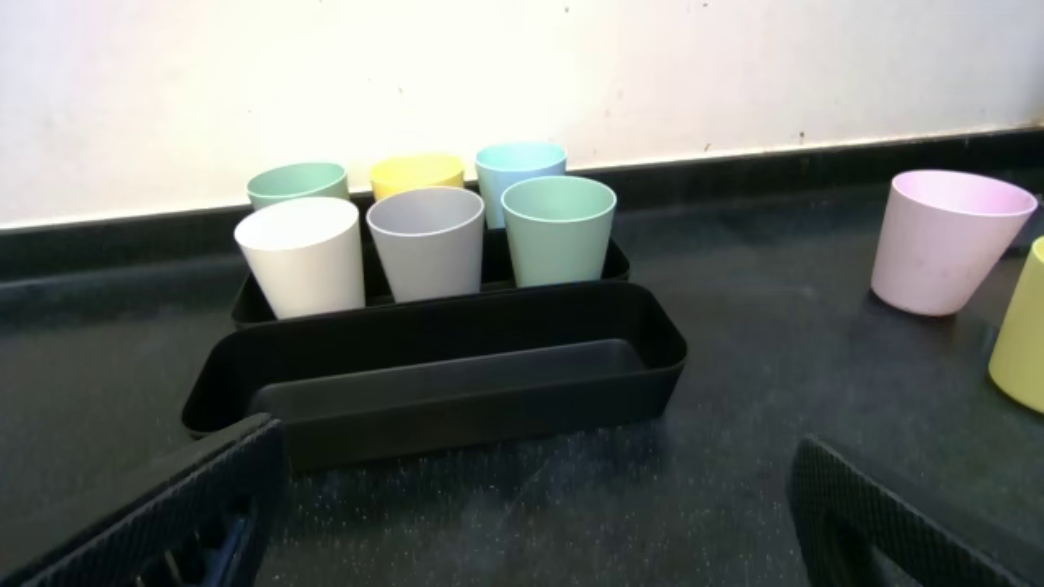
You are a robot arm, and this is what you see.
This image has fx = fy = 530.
1. Need the pink cup located at 945,240's length. Measure in mm. A rough figure will do. Spell it out.
One hundred one millimetres
2. Straight-line distance, the black tray located at 434,379 to the yellow cup located at 1023,326 in mm? A rough figure will do. Spell it out.
Three hundred thirty-seven millimetres
